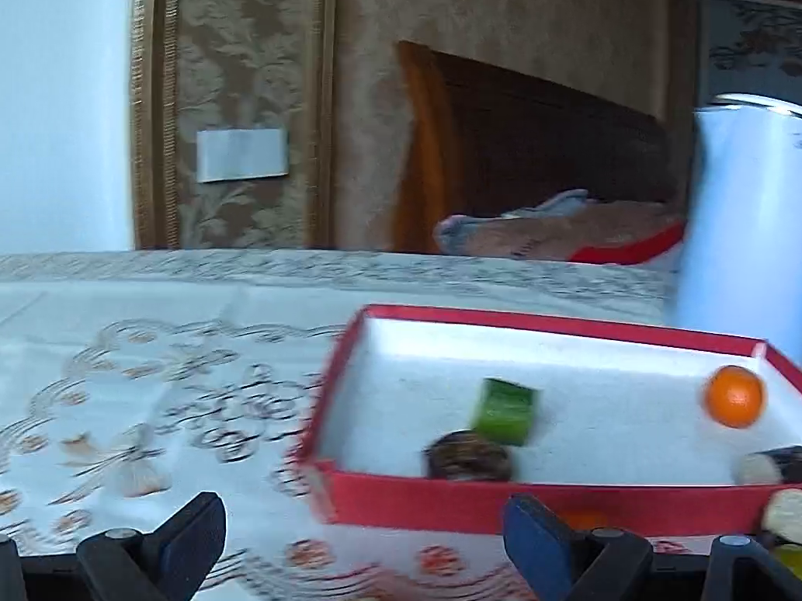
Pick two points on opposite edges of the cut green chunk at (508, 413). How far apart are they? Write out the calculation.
Physical size ≈ 2.9 cm
Edge pixels: (479, 405), (532, 420)
Size in pixels = √((532 - 479)² + (420 - 405)²) = 55 px
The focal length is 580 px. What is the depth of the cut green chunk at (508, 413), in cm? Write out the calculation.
Depth = focal length × physical size / size in pixels = 580 × 2.9 / 55 = 30.6 cm
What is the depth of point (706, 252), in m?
0.439
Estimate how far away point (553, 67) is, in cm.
166.7
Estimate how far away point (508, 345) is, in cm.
39.4
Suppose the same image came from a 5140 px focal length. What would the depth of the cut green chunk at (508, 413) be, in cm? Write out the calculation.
Depth = focal length × physical size / size in pixels = 5140 × 2.9 / 55 = 271.0 cm
